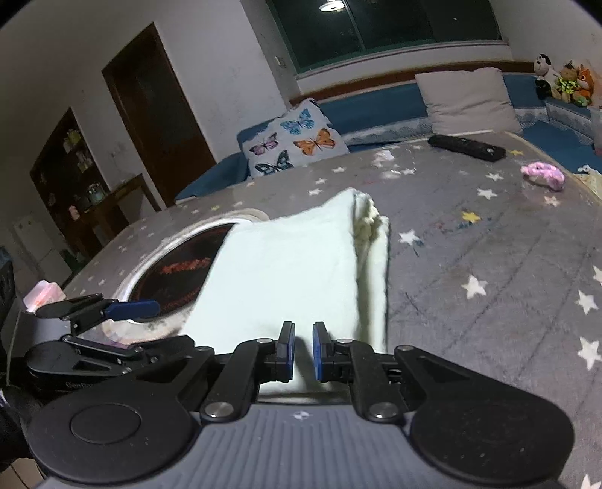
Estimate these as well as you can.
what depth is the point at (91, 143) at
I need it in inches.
96.2 in
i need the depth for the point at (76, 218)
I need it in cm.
217.6 cm
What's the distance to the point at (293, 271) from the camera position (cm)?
22.4 cm
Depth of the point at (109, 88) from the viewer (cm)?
195.0 cm
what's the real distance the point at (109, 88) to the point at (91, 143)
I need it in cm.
82.9 cm
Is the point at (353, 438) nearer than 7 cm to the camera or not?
Yes
